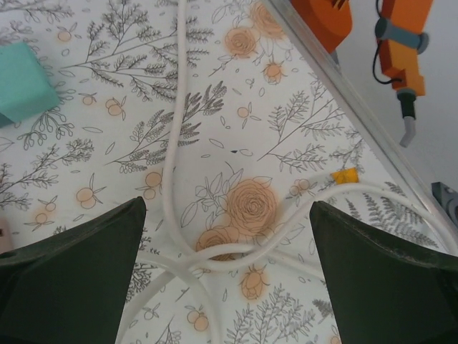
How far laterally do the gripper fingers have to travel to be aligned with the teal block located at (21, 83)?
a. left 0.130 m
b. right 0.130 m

a

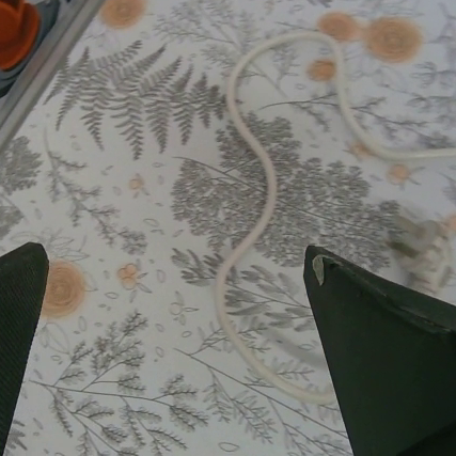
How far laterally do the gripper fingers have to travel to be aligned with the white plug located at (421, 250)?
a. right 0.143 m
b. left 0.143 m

a

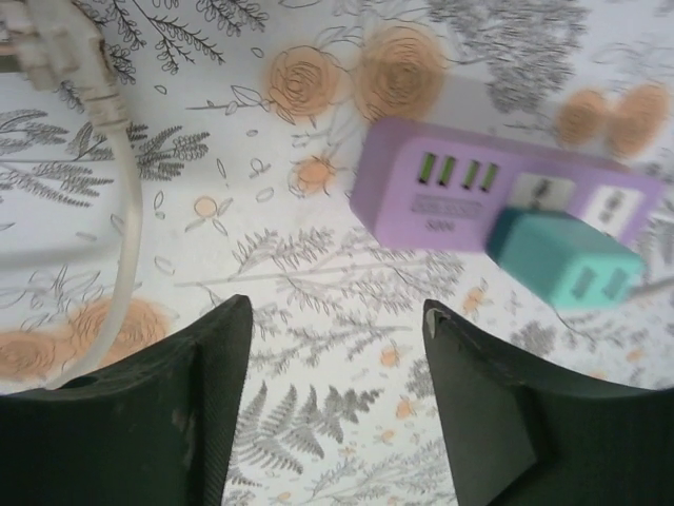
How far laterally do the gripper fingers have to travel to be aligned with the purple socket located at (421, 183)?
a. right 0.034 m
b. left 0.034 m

a

